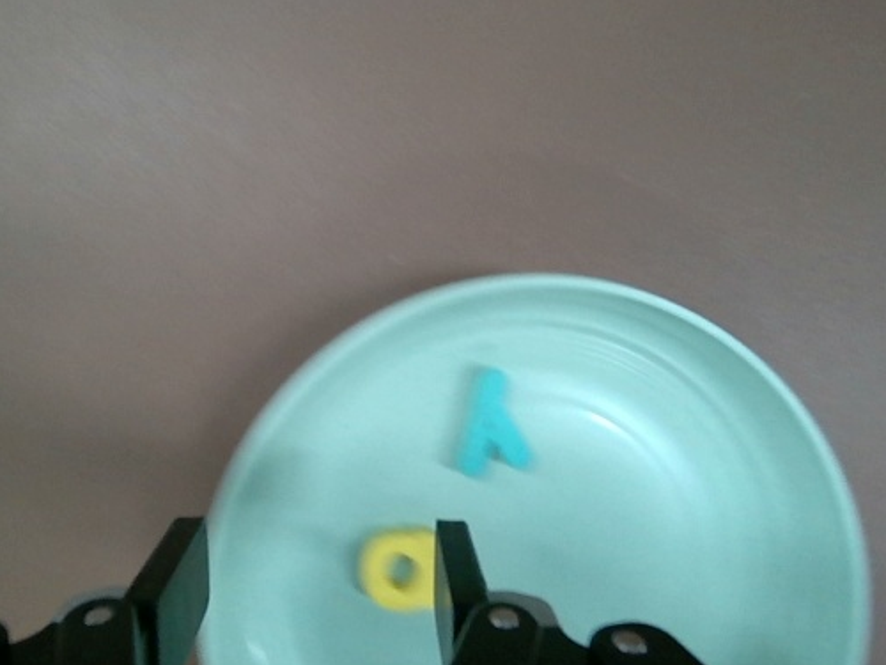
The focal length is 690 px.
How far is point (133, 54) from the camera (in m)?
0.224
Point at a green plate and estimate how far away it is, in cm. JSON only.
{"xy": [681, 500], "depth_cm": 21.8}
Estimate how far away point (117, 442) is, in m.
0.224
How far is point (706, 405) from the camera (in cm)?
21.3
